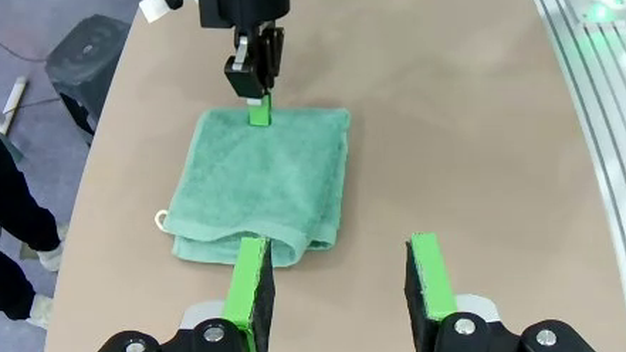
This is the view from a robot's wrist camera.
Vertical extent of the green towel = 2.8 cm
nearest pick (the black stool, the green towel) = The green towel
